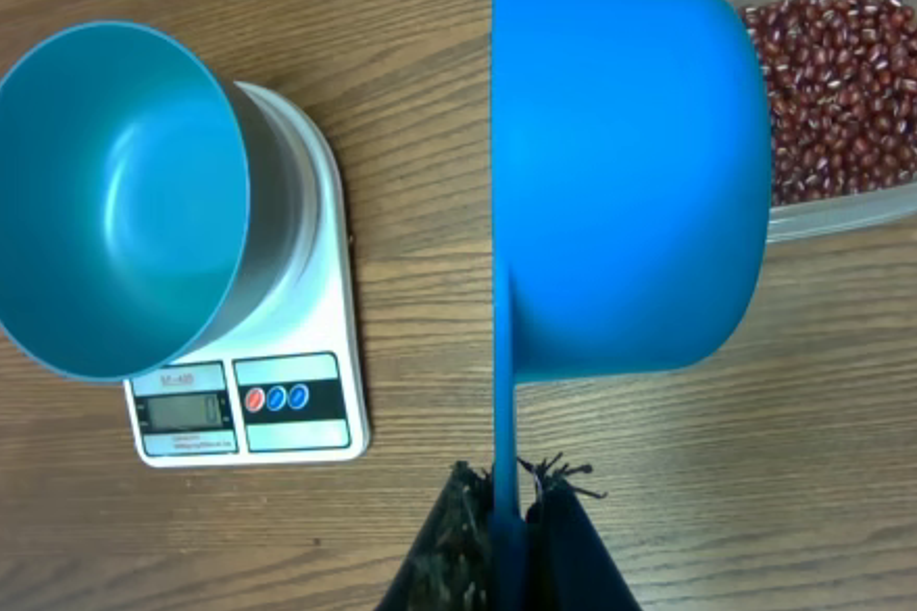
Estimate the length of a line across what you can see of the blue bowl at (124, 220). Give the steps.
Actual size ≈ 16.2 cm
Edges: (41, 44), (192, 346)
Size in the image = √((192 - 41)² + (346 - 44)²) = 338 px
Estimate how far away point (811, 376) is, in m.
0.330
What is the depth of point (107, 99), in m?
0.357
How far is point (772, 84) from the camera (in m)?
0.292
